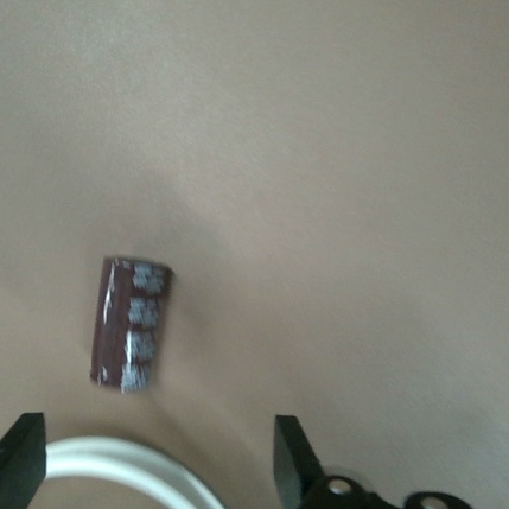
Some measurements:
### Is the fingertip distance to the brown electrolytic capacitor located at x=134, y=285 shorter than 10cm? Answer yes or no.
yes

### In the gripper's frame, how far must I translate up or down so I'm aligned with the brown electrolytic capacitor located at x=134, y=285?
5.2cm up

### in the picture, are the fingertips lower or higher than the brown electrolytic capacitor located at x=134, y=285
lower

